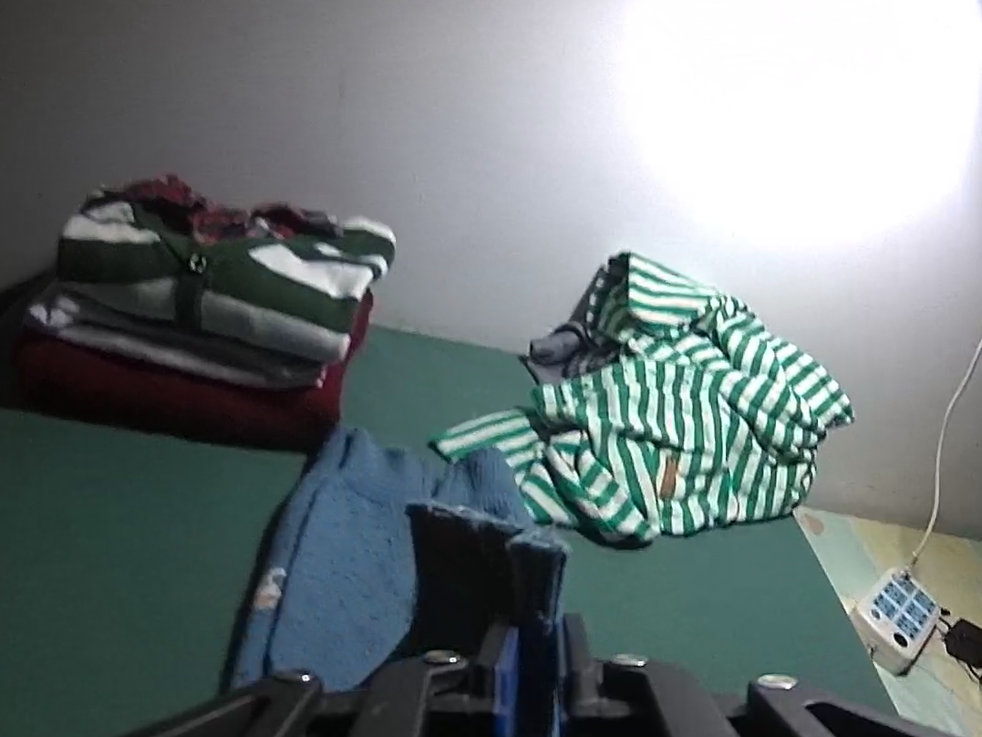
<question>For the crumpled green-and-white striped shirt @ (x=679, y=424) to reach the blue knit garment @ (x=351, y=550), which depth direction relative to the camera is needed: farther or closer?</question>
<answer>Closer.</answer>
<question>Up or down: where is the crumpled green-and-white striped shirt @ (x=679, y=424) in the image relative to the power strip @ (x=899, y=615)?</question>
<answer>Up.</answer>
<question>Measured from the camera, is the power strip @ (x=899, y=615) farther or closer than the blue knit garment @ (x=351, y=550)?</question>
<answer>Farther.</answer>
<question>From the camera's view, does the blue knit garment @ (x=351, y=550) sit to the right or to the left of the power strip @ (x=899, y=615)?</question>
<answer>Left.</answer>
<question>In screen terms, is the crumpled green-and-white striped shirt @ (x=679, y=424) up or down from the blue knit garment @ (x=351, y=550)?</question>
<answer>Up.</answer>
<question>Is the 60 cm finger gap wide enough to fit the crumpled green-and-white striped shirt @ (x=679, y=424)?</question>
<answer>Yes.</answer>
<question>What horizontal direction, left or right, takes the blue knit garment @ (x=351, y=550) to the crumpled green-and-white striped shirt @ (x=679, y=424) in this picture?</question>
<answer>Right.</answer>
